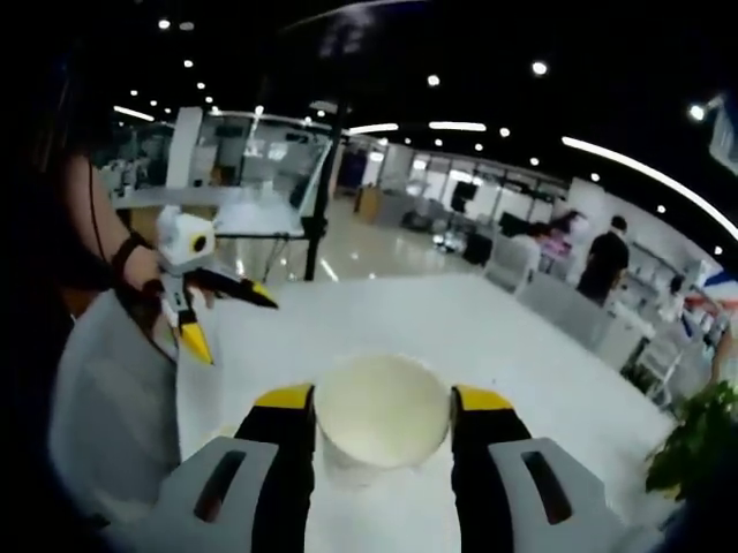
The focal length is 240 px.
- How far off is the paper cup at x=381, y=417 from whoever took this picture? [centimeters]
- approximately 9.7 cm
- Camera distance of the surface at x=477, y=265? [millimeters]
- approximately 4377 mm
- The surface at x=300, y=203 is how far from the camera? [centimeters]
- approximately 56.8 cm
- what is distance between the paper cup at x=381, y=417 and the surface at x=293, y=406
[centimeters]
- approximately 4.0 cm
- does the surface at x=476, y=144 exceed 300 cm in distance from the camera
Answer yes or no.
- yes
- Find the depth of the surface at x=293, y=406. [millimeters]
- approximately 79 mm
